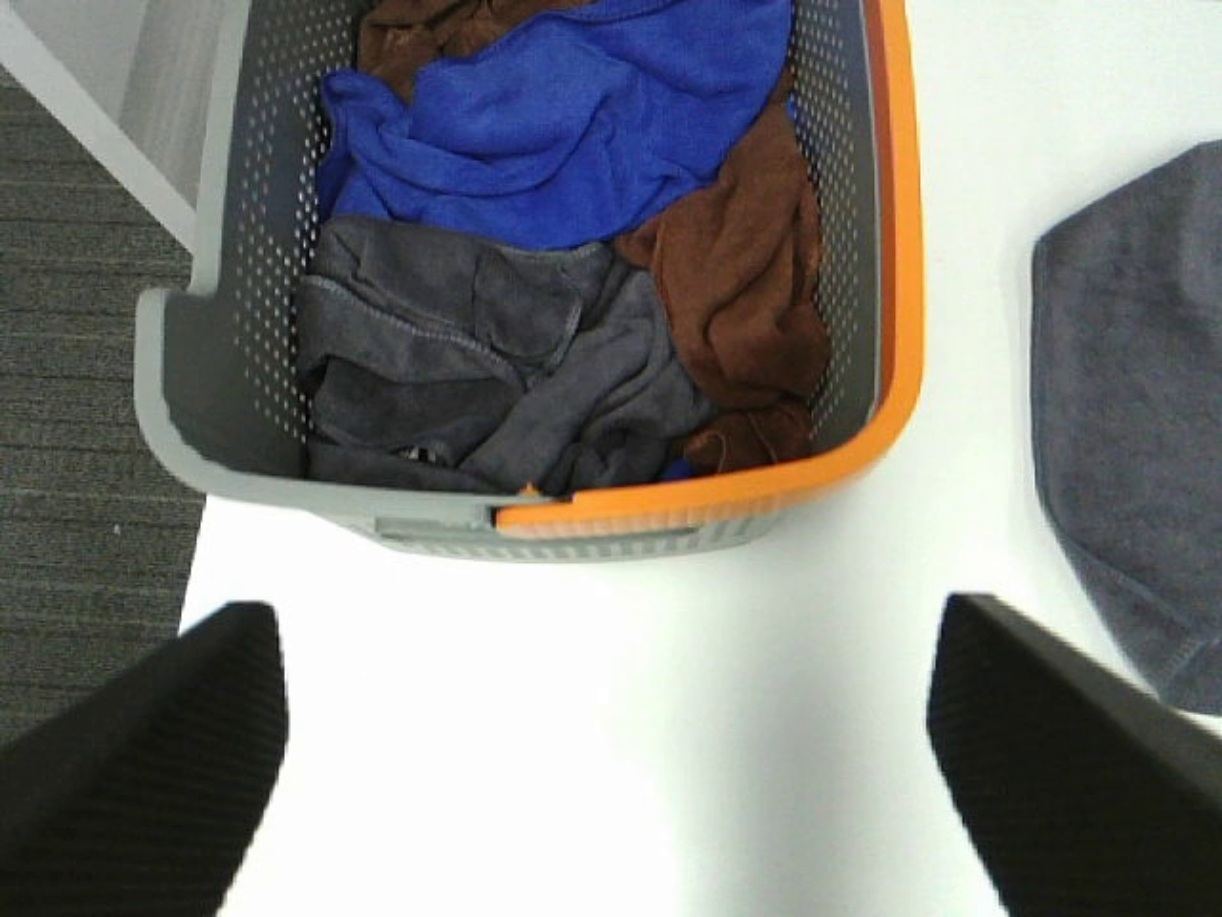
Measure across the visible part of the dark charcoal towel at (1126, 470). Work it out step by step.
Real span ~ 24.7 cm
Edge pixels: (1126, 186), (1126, 654)
Apparent span = 654 - 186 = 468 px
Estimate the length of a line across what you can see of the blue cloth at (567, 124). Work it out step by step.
Real span ~ 21.1 cm
Edge pixels: (333, 124), (751, 124)
Apparent span = 751 - 333 = 418 px
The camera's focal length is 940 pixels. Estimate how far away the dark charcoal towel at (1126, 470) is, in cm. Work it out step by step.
Depth = focal length * real span / apparent span = 940 * 24.7 / 468 = 49.6 cm
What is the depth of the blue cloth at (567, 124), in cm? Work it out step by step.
Depth = focal length * real span / apparent span = 940 * 21.1 / 418 = 47.4 cm
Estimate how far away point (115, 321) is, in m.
1.304
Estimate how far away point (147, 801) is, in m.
0.088
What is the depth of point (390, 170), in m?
0.484
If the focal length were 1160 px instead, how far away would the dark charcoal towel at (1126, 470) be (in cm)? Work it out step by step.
Depth = focal length * real span / apparent span = 1160 * 24.7 / 468 = 61.2 cm
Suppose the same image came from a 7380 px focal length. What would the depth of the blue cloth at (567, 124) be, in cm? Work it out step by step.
Depth = focal length * real span / apparent span = 7380 * 21.1 / 418 = 372.5 cm
